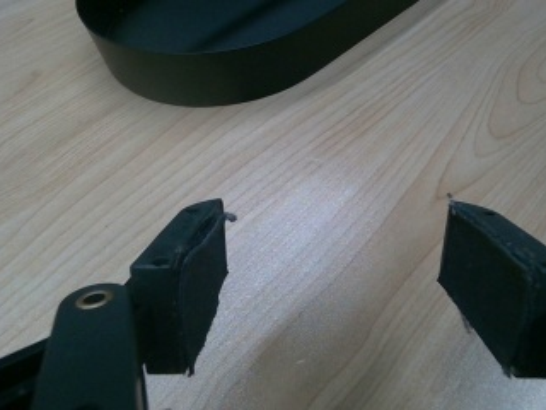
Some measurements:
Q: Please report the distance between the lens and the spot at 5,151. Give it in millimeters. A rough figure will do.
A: approximately 192 millimeters
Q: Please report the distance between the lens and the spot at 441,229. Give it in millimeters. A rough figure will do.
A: approximately 140 millimeters
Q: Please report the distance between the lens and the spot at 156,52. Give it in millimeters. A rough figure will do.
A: approximately 174 millimeters
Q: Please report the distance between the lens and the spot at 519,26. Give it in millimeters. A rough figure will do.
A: approximately 206 millimeters
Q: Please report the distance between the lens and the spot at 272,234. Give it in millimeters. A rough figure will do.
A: approximately 148 millimeters
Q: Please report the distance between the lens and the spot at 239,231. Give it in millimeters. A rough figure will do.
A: approximately 151 millimeters
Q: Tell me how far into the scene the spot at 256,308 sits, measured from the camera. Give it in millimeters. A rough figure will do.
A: approximately 132 millimeters
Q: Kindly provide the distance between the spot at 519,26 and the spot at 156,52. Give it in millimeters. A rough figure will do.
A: approximately 203 millimeters
